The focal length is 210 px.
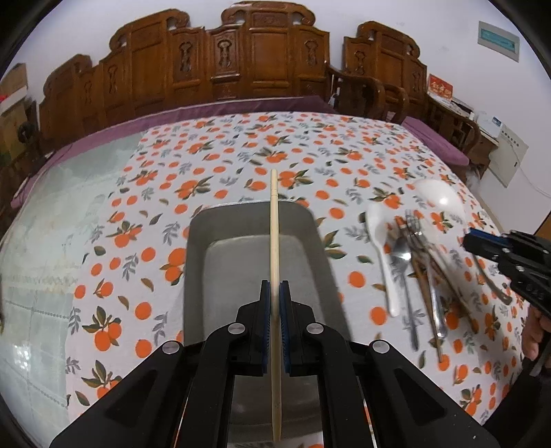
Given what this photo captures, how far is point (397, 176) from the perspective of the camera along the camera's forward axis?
0.364 m

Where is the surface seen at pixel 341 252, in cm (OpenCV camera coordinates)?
(7.9, 2.1, 24.6)

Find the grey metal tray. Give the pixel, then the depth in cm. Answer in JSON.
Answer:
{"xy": [196, 241], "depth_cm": 20.1}

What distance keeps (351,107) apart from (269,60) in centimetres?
54.0

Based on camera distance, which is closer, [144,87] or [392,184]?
[392,184]

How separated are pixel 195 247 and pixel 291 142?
321 mm

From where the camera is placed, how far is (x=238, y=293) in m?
0.205

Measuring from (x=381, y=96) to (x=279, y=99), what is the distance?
570 mm

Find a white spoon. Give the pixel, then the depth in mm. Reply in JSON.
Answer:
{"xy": [378, 241], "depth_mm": 257}

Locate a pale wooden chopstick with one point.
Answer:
(274, 220)

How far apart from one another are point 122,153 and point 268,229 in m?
0.449

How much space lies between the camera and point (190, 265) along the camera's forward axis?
17.8 cm

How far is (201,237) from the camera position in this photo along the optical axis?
8.49 inches

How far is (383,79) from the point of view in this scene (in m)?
0.967

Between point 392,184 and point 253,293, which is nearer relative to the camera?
point 253,293

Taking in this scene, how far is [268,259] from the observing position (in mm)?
232

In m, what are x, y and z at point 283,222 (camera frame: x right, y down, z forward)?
(0.010, -0.014, 0.236)

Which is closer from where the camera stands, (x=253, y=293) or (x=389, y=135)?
(x=253, y=293)

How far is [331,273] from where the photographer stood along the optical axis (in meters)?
0.168

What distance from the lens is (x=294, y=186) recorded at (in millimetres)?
318
